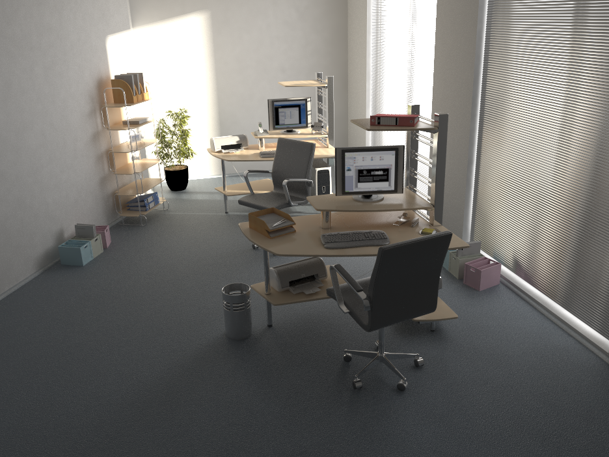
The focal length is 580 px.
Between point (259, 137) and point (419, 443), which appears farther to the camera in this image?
point (259, 137)

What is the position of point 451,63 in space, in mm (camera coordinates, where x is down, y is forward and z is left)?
(-1577, 5516, -1402)

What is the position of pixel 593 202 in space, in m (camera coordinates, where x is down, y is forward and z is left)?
(-0.18, 3.97, -1.98)

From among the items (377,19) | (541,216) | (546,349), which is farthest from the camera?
(377,19)

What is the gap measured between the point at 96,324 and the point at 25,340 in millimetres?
516

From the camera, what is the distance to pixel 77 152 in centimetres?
601

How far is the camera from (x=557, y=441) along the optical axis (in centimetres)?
321

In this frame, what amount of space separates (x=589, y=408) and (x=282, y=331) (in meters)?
2.10

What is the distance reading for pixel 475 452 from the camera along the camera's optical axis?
315 cm

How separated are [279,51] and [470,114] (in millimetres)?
3751

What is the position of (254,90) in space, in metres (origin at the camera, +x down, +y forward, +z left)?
(-1.99, 8.28, 0.72)

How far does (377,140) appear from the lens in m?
7.84

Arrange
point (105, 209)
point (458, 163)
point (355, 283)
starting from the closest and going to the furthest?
point (355, 283) < point (458, 163) < point (105, 209)

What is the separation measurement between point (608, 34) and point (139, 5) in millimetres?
5896

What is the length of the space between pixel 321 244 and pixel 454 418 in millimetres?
1416

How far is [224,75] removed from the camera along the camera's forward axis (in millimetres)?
8110

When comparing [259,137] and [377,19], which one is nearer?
[259,137]

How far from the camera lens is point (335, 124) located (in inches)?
344

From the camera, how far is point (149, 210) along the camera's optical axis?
22.1 feet

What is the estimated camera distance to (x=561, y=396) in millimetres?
3572

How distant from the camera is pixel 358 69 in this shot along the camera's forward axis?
8.06 meters

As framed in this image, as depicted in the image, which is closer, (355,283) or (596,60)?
(355,283)

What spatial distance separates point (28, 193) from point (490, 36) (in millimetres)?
4371
